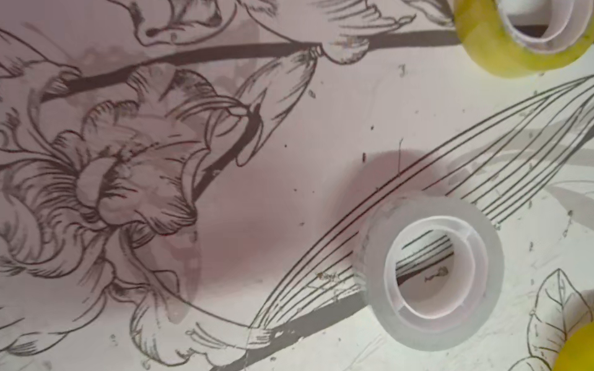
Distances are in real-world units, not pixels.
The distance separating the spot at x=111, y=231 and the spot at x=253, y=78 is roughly 6.2 cm.
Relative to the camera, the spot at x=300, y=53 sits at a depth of 13.7 cm.
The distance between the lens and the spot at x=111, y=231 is 13.6 cm.
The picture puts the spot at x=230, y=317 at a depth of 14.1 cm.
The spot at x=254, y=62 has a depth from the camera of 13.6 cm.
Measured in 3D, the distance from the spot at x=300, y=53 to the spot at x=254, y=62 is 1.5 cm.
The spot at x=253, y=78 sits 13.6 cm from the camera.
